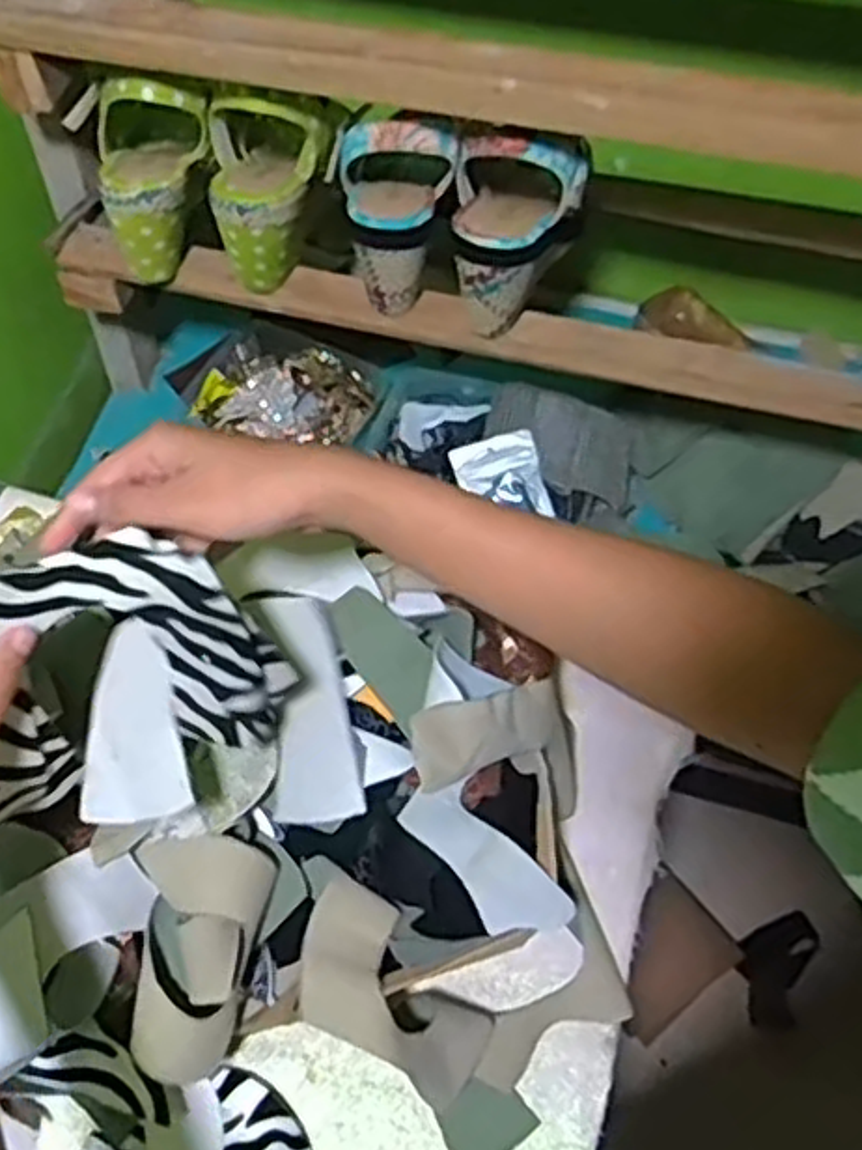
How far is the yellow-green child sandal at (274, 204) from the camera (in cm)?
72.9
